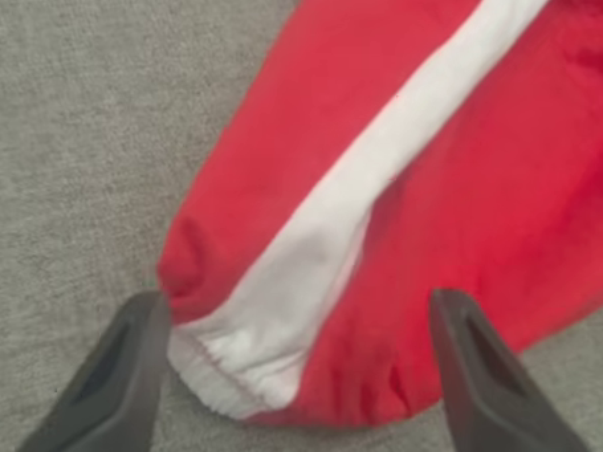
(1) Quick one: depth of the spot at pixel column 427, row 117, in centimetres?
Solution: The spot at pixel column 427, row 117 sits about 12.0 centimetres away.
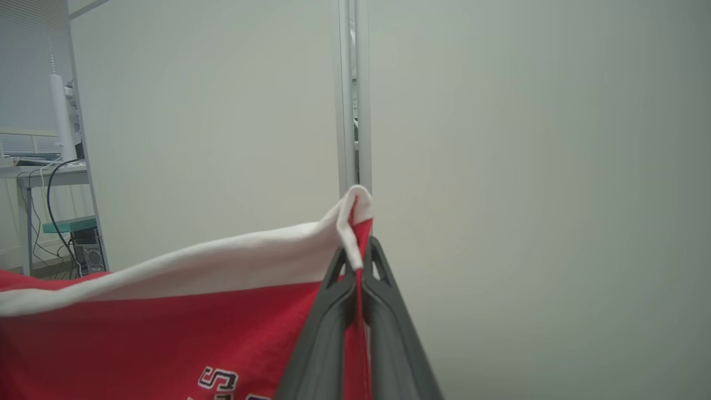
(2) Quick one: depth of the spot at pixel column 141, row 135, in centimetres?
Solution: The spot at pixel column 141, row 135 sits about 83.4 centimetres away.
